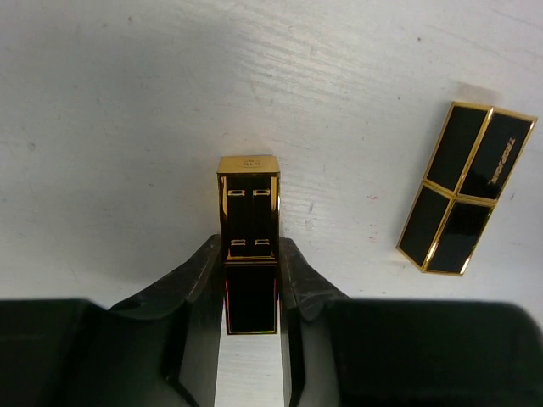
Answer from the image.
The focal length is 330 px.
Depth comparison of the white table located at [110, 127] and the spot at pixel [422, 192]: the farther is the spot at pixel [422, 192].
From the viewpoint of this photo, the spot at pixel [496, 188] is 0.138 m away.
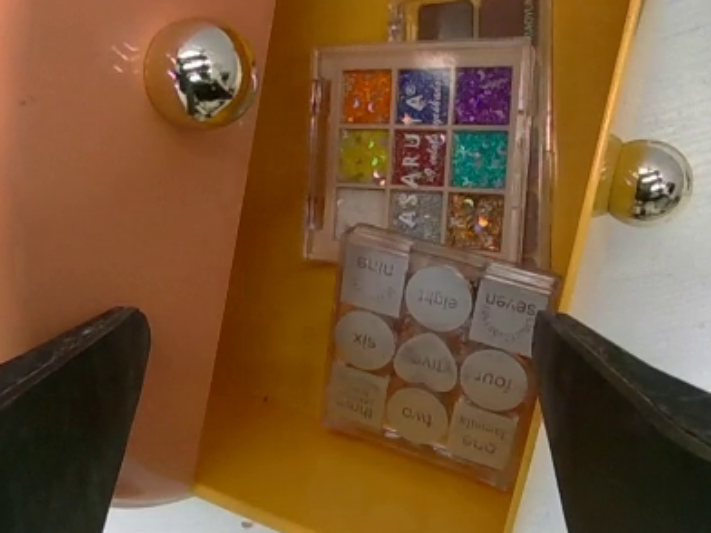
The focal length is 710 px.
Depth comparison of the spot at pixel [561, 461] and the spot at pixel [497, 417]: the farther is the spot at pixel [497, 417].
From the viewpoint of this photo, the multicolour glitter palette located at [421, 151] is 0.222 m away.
